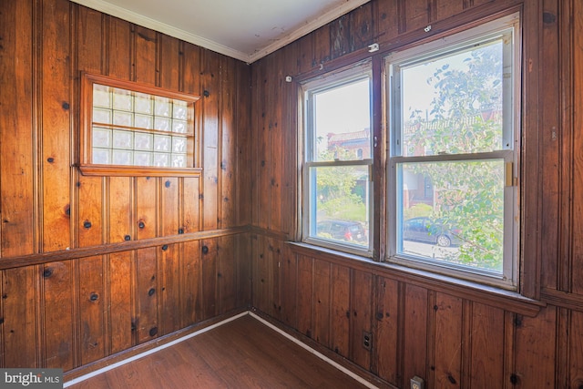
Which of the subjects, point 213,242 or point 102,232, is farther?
point 213,242

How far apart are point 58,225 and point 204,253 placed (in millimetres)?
1145

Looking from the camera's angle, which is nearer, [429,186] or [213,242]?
[429,186]

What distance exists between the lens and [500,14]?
1406mm

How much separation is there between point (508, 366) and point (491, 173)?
972 millimetres

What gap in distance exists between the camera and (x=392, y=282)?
6.04 ft

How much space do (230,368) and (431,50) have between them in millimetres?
2595

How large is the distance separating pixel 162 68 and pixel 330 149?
1.58 m

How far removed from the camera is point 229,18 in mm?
2248

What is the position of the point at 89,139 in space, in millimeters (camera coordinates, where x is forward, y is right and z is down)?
(2051, -1470, -398)

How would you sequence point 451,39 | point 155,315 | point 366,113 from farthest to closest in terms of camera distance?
point 155,315 → point 366,113 → point 451,39

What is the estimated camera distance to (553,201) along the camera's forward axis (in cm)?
128

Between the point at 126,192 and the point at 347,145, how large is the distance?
1.79 m

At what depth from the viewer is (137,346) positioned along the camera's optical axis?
90.9 inches

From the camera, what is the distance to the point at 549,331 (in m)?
1.29

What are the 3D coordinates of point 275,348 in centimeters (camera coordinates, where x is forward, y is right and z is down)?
(240, -14, 131)

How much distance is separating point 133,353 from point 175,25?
2716 mm

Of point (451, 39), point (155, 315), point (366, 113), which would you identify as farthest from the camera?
point (155, 315)

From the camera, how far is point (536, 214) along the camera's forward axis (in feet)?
4.31

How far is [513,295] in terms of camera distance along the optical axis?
1363 mm

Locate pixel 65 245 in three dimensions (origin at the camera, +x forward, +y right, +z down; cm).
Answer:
(199, -160, 36)

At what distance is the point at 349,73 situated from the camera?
2.12 m

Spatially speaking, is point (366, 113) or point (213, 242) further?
point (213, 242)
